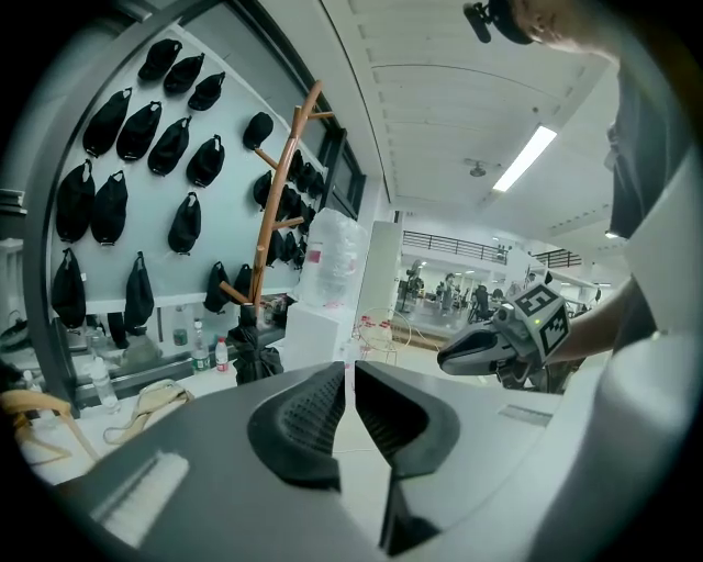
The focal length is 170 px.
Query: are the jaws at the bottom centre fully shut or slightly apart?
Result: Slightly apart
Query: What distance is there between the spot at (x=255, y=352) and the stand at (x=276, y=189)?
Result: 0.44 meters
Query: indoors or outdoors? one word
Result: Indoors
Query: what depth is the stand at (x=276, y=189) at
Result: 0.40 meters
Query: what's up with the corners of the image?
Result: Blacked out by the fisheye lens
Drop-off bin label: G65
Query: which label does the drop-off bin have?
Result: The drop-off bin is labelled G65.
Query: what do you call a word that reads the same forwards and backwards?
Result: It's called a palindrome.
